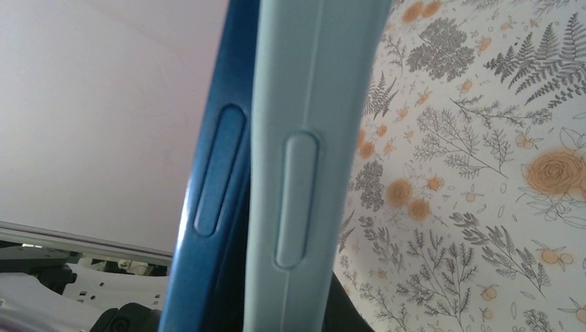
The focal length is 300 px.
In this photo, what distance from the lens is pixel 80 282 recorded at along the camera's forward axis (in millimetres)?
378

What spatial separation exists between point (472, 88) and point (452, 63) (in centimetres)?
5.9

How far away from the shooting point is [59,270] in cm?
36.3

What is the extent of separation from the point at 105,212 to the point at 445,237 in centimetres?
79.0

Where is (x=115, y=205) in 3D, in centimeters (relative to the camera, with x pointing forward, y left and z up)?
(76.2, 46.3, -9.6)

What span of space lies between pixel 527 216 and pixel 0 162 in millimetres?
923

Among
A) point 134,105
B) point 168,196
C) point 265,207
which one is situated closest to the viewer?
point 265,207

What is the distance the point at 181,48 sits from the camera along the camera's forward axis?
1.968ft

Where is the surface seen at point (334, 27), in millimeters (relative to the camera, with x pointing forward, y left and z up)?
(43, -6, 20)

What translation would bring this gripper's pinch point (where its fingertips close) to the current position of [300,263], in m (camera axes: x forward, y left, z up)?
(-0.043, 0.001, 0.017)

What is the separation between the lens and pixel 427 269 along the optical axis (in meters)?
0.343

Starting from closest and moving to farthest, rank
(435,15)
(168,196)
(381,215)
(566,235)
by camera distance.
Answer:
(566,235) < (381,215) < (435,15) < (168,196)

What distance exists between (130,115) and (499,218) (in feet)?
2.257

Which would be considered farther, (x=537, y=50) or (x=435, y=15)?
(x=435, y=15)

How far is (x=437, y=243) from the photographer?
34.4cm

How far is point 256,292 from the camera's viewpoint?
0.175ft

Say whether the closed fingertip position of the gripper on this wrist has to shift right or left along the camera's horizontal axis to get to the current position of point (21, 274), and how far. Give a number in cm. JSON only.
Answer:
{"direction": "left", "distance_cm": 29.2}

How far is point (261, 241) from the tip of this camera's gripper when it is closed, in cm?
5.0

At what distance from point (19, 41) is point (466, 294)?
0.788 metres

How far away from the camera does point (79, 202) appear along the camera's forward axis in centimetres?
72.8

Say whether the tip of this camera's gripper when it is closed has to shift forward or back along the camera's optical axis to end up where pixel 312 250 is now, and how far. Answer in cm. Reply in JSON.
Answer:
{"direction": "back", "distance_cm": 4.4}

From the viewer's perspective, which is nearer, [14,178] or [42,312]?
[42,312]

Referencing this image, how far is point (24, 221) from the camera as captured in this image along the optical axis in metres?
0.720

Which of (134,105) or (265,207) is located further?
(134,105)

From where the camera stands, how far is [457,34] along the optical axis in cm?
41.7

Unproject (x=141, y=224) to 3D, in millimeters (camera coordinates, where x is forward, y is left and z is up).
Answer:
(815, 423, -154)

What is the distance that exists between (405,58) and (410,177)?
0.213 meters
